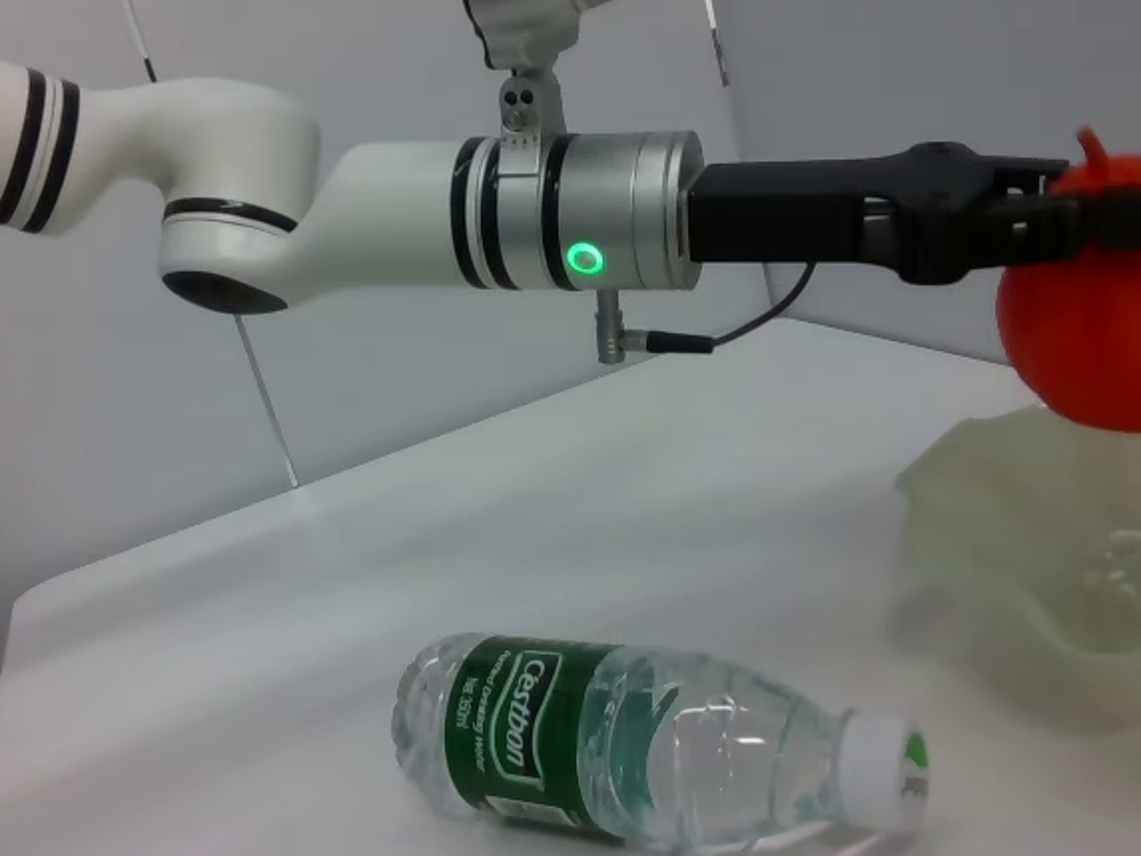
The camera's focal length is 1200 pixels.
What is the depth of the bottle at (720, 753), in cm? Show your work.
Physical size: about 18.1 cm
Opposite edges: (391, 723), (926, 772)
Size in the image = sqrt((926 - 391)^2 + (772 - 723)^2) = 537 px
Distance = focal length * physical size / size in the image = 1200 * 18.1 / 537 = 40.4 cm
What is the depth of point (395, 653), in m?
0.58
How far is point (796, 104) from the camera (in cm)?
84.6
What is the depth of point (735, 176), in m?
0.41
